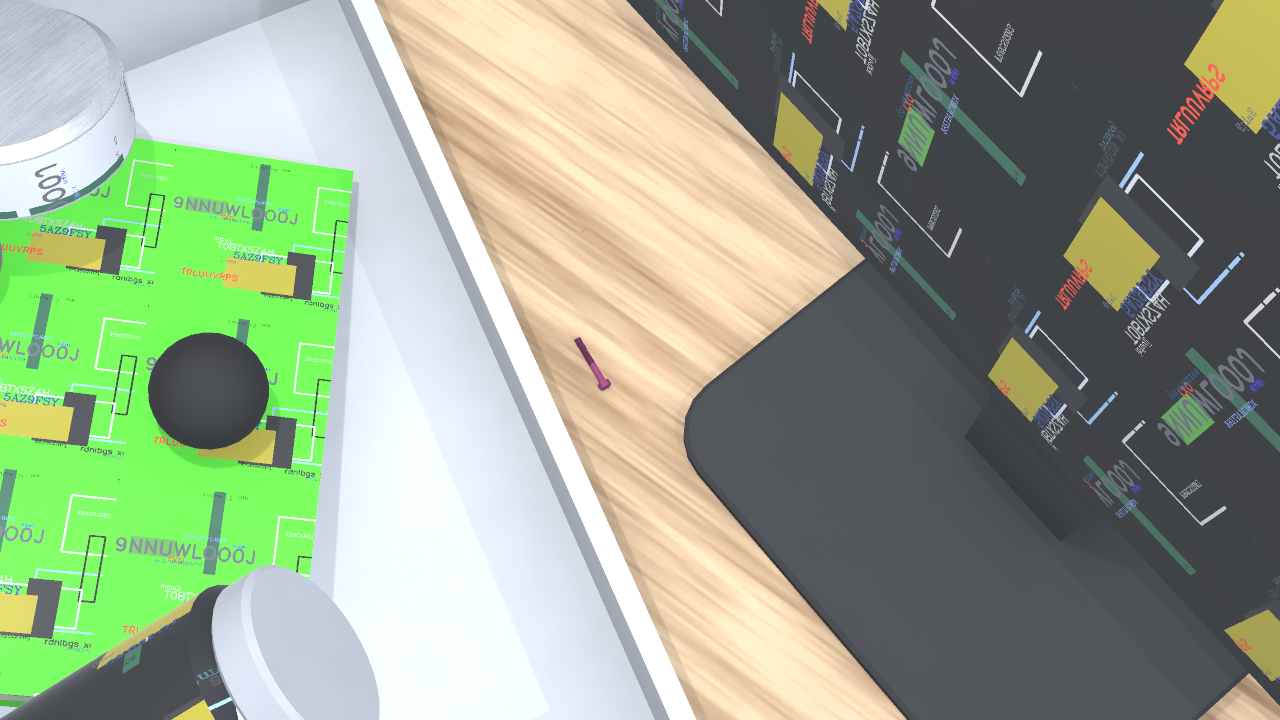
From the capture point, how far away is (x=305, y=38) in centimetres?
73.1

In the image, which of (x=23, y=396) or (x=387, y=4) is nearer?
(x=23, y=396)

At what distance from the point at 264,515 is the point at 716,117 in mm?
258

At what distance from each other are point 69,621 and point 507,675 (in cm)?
16.4

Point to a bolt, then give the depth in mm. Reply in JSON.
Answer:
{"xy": [593, 365], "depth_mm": 683}

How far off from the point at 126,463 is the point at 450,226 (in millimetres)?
151

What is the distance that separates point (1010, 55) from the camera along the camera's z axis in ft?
1.365

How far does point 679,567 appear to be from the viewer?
0.661 m

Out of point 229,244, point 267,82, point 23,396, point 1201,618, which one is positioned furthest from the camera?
point 267,82

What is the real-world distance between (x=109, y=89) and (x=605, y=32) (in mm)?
229

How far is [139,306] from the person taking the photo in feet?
2.109

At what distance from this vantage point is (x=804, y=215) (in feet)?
2.316

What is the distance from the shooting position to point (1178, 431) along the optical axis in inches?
18.74

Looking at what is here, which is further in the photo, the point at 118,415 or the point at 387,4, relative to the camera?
the point at 387,4

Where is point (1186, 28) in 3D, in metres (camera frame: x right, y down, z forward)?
(0.114, -0.069, 0.348)

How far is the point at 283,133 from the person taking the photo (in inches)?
28.24

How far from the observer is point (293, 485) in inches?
24.59

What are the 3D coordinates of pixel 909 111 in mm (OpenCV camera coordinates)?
(78, -72, 486)
